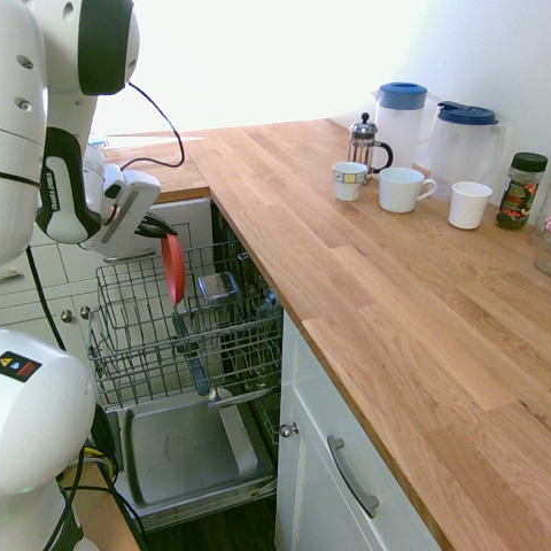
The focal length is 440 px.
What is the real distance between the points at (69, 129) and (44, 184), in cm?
9.9
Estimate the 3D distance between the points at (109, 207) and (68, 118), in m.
0.31
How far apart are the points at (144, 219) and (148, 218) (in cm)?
1.1
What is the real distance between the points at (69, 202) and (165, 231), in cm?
34.3
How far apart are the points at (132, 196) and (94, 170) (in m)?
0.15
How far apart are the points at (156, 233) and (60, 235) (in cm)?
28.7
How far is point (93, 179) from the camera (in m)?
0.75
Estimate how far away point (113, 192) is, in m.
0.85
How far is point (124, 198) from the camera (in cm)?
87.7
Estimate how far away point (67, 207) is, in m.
0.68
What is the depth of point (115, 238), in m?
0.95
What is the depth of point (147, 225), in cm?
97.0
